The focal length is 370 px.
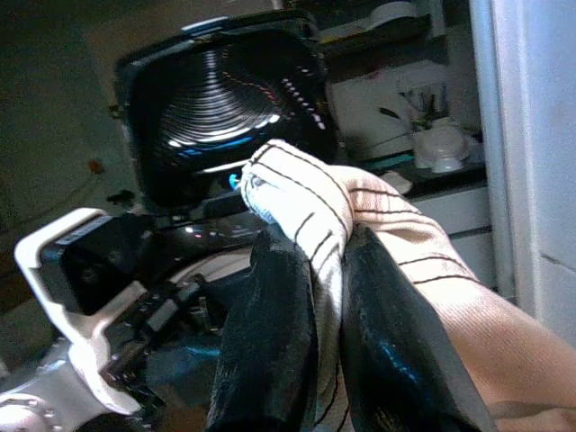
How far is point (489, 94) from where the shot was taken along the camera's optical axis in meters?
0.360

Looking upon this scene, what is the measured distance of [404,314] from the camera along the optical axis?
6.2cm

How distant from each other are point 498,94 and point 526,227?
149 millimetres

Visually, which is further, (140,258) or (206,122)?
(206,122)

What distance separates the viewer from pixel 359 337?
6.2cm

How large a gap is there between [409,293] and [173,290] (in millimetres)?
166

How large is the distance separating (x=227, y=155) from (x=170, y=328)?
2.055 feet

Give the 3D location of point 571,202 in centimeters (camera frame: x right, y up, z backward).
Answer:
(26.8, 1.0, -34.4)

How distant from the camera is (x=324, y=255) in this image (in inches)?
3.02

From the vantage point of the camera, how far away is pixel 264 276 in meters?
0.071

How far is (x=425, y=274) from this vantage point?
0.352 feet

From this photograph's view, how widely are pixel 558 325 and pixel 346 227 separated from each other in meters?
0.437

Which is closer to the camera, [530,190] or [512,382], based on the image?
[512,382]

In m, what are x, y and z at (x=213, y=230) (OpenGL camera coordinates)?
(-0.151, -0.036, -0.721)

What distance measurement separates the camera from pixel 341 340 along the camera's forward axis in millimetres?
74

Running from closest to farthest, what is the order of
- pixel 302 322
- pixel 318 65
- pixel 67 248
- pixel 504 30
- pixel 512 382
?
pixel 302 322 < pixel 512 382 < pixel 67 248 < pixel 504 30 < pixel 318 65

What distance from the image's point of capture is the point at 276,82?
75.5 centimetres

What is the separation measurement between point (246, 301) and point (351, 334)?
20mm

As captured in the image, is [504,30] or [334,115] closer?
[504,30]

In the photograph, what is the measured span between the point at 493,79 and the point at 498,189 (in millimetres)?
112

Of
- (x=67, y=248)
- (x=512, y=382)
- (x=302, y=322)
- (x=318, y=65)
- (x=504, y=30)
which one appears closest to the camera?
(x=302, y=322)

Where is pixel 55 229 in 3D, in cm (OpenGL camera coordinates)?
(-11.1, -0.8, -17.0)

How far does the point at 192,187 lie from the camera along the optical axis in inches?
31.25
